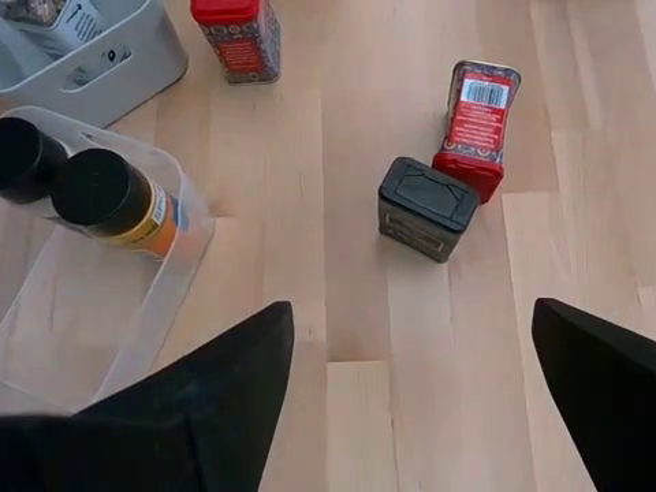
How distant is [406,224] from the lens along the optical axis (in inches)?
11.55

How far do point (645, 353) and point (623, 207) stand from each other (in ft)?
1.042

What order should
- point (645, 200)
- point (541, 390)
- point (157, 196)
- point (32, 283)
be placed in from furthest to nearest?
point (32, 283) > point (645, 200) > point (541, 390) > point (157, 196)

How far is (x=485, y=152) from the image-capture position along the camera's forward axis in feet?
0.922

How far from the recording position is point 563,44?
37.0cm

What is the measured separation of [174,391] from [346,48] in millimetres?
383

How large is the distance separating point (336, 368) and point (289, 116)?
0.210 m

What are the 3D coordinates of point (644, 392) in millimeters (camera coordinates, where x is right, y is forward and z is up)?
(50, 65, -23)

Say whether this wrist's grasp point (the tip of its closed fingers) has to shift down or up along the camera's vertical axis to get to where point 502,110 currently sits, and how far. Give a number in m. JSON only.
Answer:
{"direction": "up", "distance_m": 0.109}

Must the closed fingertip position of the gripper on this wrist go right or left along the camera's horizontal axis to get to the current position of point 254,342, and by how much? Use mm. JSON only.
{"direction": "left", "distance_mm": 34}

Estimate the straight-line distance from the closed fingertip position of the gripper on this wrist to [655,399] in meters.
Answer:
0.054

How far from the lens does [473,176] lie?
28.9 centimetres

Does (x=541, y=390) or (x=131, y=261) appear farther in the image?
(x=131, y=261)

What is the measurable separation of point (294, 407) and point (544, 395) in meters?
0.178

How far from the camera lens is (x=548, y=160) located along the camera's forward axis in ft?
1.128

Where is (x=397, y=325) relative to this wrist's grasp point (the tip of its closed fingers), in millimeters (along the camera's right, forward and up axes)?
(31, 218, -41)

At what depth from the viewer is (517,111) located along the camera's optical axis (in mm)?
358

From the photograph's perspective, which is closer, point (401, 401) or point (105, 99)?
point (401, 401)

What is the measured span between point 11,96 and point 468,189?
31.2 cm

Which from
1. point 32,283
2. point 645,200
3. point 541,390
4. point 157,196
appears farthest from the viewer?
point 32,283

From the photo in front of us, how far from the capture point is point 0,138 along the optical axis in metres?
0.265

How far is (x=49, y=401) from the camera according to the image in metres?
0.342

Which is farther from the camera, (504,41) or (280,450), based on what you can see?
(504,41)

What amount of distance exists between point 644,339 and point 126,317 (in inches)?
13.67

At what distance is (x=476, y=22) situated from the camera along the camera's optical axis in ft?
1.262

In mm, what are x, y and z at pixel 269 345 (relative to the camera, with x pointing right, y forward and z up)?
(-11, 87, -19)

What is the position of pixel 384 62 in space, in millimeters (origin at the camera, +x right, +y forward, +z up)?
(51, 384, 161)
